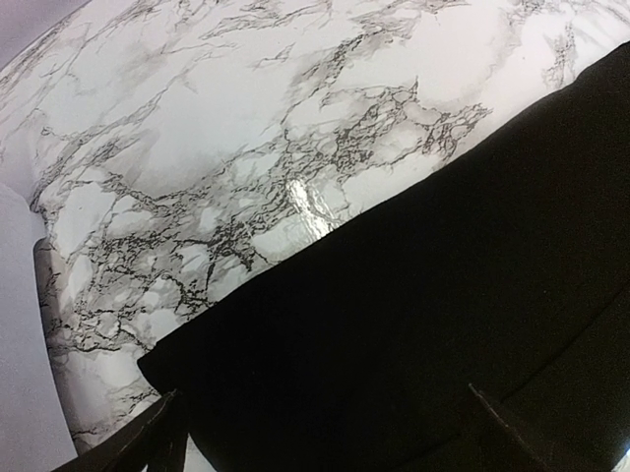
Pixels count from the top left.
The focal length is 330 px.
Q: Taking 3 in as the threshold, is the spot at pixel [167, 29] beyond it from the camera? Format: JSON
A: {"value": true}
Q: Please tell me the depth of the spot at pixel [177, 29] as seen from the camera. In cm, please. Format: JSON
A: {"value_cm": 21.2}
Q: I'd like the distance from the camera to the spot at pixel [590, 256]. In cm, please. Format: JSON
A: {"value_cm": 17.8}
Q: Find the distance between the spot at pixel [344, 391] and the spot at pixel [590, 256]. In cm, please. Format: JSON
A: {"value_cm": 18.8}
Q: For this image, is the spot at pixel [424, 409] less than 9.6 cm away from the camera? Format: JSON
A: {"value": false}
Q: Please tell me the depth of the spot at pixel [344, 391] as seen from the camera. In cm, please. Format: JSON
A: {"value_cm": 16.4}
